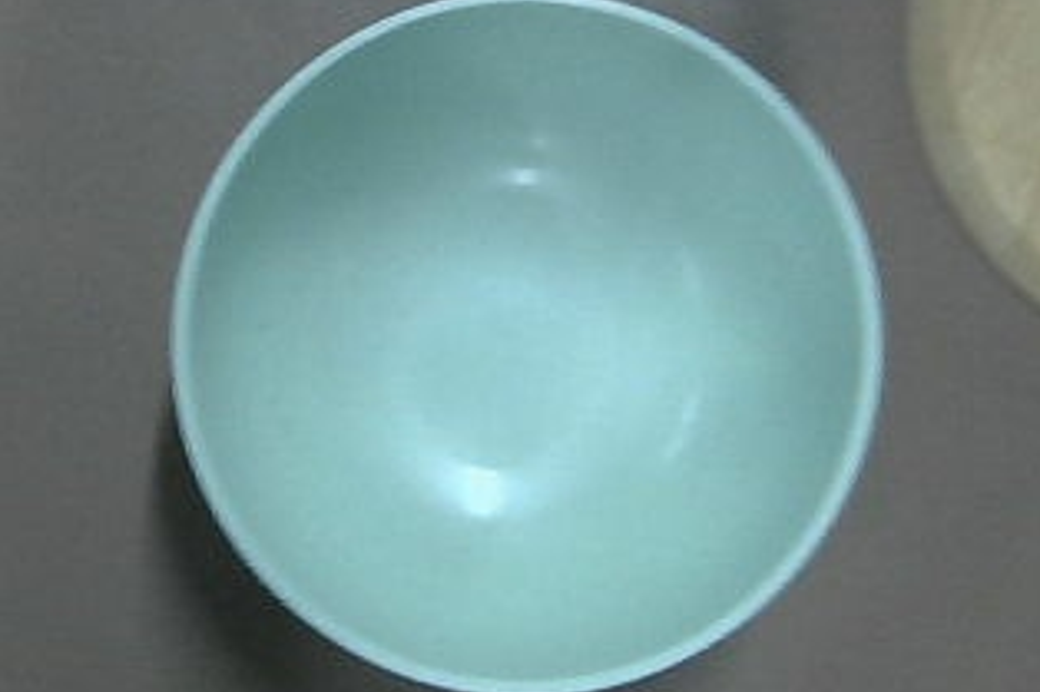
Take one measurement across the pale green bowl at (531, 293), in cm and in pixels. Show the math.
Physical span ~ 13.4 cm
Edges: (173, 342), (879, 342)
Apparent span = 879 - 173 = 706 px
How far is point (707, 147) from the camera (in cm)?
31.3
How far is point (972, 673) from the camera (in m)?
0.337
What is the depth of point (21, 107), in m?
0.354
